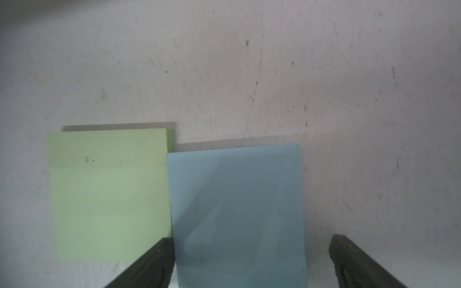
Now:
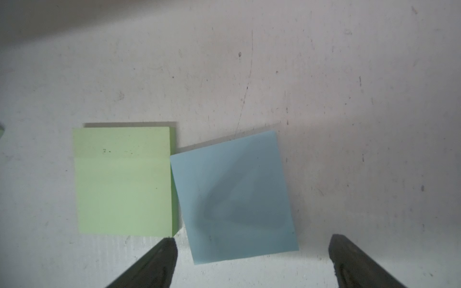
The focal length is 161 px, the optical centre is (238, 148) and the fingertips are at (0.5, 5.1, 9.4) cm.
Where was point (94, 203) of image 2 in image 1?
[75, 224]
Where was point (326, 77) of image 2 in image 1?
[352, 68]
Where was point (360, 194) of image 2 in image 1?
[394, 207]
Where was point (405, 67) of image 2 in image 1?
[447, 54]
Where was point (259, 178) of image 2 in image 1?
[275, 192]
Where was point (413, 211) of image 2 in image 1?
[457, 227]
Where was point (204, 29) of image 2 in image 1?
[203, 12]
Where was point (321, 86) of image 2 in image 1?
[346, 79]
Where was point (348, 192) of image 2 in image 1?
[380, 206]
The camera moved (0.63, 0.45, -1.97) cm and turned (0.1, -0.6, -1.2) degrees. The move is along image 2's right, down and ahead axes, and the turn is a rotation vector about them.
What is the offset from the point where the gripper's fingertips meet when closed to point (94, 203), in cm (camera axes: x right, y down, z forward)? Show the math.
In image 1: (75, 224)
Lens distortion: small
Without the rotation = (75, 224) rotated by (-0.1, 0.6, 1.2) degrees = (77, 220)
Parallax in x = 77 - 94 = -17 px
Pixels from centre = 77 - 238 = -161 px
Depth = (focal length * move right - pixels from centre * move ahead) / parallax = (161 * 0.63 - (-161) * (-1.97)) / (-17) = (101.43 - 317.17) / (-17) = -215.74 / (-17) = 12.7 cm
Right of the camera ≈ -11.5 cm
Down from the camera ≈ 4.0 cm
Offset = (right, down, depth) - fingertips = (-11.5, 4.0, 12.7) - (0.5, 5.1, 9.4) = (-12.0, -1.1, 3.3) cm
If I closed now, would that point be between the fingertips? no
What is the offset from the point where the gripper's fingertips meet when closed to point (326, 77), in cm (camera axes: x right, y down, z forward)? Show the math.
In image 1: (352, 68)
Lens distortion: small
Without the rotation = (352, 68) rotated by (-0.1, 0.6, 1.2) degrees = (356, 70)
Parallax in x = 356 - 326 = 30 px
Pixels from centre = 356 - 238 = 118 px
Depth = (focal length * move right - pixels from centre * move ahead) / parallax = (161 * 0.63 - 118 * (-1.97)) / 30 = (101.43 - (-232.46)) / 30 = 333.89 / 30 = 11.1 cm
Right of the camera ≈ 6.0 cm
Down from the camera ≈ -4.6 cm
Offset = (right, down, depth) - fingertips = (6.0, -4.6, 11.1) - (0.5, 5.1, 9.4) = (5.5, -9.7, 1.7) cm
If I closed now, would that point be between the fingertips? no
